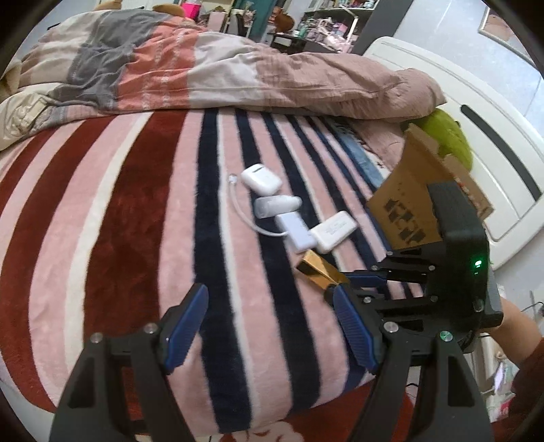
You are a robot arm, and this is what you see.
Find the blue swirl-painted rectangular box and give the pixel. The camera can't see the blue swirl-painted rectangular box from here.
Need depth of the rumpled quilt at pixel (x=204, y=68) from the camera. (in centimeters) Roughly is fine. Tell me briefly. I'd say 32 cm.
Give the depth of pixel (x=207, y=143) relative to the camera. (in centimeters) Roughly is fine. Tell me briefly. Roughly 31 cm from the viewpoint.
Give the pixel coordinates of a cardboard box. (x=415, y=200)
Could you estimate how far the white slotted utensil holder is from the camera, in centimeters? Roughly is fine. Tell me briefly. I can't find the white slotted utensil holder in this picture.
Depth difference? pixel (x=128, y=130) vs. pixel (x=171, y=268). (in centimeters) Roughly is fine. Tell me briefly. 9 cm, approximately.
